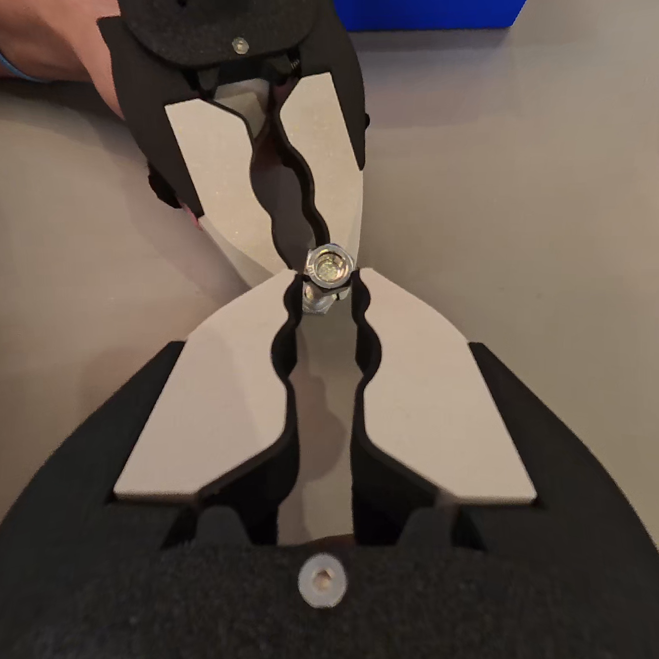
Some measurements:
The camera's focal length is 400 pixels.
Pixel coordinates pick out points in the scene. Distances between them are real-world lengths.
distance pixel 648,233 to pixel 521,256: 9 cm
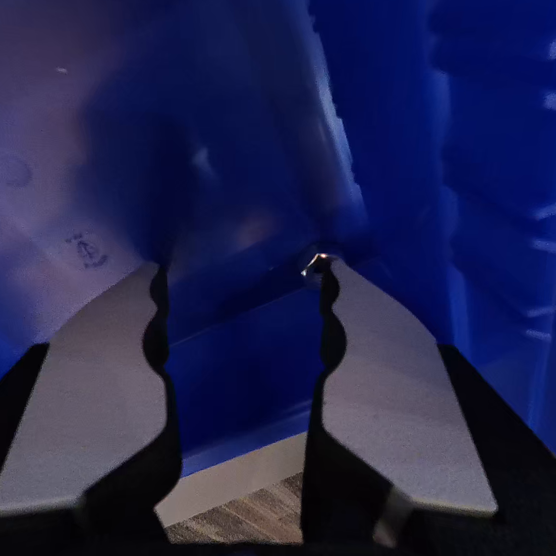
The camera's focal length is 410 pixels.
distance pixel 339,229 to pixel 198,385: 8 cm
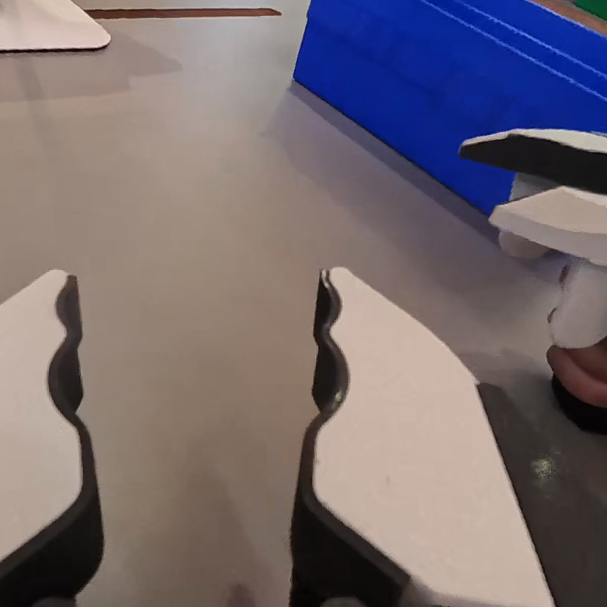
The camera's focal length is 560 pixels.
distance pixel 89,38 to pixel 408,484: 45 cm
